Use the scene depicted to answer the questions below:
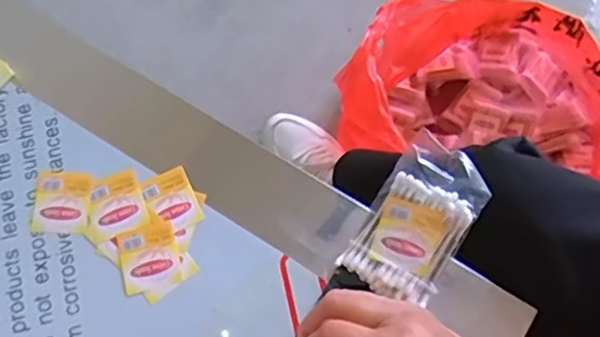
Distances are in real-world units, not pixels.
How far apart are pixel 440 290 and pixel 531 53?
59.6 cm

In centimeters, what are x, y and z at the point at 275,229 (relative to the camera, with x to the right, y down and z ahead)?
(-1.7, 4.2, 42.1)

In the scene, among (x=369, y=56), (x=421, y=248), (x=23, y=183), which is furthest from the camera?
(x=369, y=56)

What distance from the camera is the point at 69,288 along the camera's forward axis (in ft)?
1.364

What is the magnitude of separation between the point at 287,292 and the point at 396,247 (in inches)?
3.09

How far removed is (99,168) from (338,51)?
602mm

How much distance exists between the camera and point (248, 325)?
40.1 centimetres

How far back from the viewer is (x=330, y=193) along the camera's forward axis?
1.387 feet

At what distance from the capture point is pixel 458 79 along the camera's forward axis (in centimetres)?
87.8

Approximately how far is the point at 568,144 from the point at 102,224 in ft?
2.133

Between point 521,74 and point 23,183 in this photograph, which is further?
point 521,74

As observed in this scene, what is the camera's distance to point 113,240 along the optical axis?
42.1cm

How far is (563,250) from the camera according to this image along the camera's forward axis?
0.379 meters

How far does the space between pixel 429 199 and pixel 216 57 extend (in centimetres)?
62.8

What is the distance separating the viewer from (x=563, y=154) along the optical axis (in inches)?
32.95

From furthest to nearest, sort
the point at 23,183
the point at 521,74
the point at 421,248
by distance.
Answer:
the point at 521,74, the point at 23,183, the point at 421,248

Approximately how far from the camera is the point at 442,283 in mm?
408

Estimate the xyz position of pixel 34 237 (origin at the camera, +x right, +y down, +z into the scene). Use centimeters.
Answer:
(-18.6, 4.8, 42.6)

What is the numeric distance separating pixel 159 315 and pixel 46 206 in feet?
0.374

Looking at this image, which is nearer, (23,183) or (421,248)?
(421,248)

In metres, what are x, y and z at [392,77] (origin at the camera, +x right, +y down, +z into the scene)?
(0.115, -0.114, 0.758)

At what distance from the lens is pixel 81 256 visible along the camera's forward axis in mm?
421

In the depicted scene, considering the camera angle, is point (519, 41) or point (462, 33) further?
point (519, 41)
